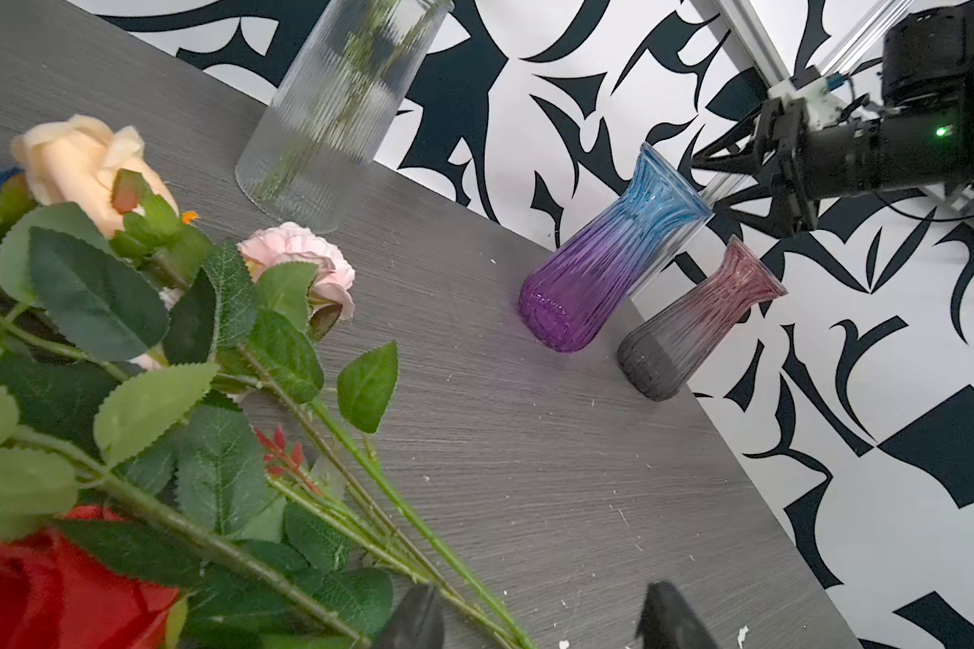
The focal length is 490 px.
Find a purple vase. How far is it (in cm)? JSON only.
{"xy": [630, 240], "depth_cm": 52.4}
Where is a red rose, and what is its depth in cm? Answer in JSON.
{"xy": [53, 628], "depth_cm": 13.0}
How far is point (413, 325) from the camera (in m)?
0.427
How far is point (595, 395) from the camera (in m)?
0.577
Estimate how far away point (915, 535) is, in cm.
65.5
